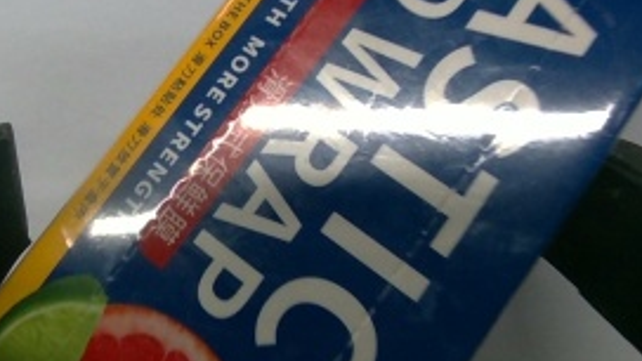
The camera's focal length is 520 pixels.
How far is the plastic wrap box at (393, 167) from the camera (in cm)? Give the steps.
Physical size ≈ 5.1 cm
Edges: (211, 23), (526, 272)
Size in the image = √((526 − 211)² + (272 − 23)²) = 402 px
Distance = focal length × physical size / size in the image = 520 × 5.1 / 402 = 6.6 cm
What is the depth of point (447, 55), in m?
0.07
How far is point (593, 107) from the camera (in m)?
0.06
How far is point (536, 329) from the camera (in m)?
0.10
